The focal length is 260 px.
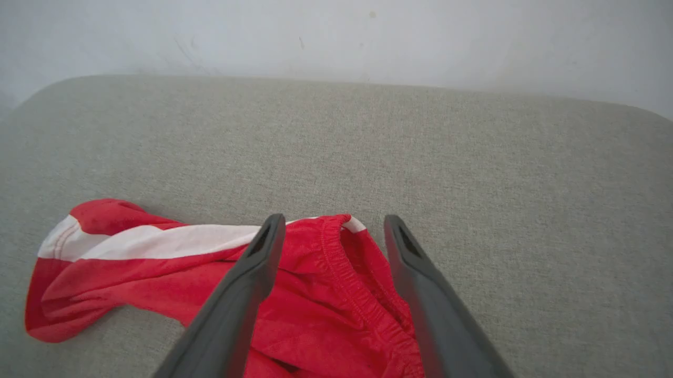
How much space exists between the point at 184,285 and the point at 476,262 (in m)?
0.225

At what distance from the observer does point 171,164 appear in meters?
0.290

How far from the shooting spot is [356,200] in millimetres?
246

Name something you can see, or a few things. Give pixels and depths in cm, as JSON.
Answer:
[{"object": "elastic waistband", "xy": [342, 262], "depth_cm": 18.2}]

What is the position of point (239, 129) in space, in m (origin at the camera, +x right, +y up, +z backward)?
(-0.116, 0.071, -0.319)

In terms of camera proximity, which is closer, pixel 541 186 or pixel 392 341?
pixel 392 341

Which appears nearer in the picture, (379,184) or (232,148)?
(379,184)

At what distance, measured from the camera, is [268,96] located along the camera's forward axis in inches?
14.36

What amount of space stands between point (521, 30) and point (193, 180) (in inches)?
19.19

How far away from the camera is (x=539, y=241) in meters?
0.215

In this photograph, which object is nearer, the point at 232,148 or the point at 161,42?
the point at 232,148

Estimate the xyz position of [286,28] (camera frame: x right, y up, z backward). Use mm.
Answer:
(-82, 274, -446)

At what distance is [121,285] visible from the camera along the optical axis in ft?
0.642

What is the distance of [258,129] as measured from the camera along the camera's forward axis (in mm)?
315

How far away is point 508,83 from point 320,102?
337mm

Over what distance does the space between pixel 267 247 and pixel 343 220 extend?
0.360ft

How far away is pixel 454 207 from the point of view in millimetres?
237

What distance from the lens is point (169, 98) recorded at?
1.247 feet
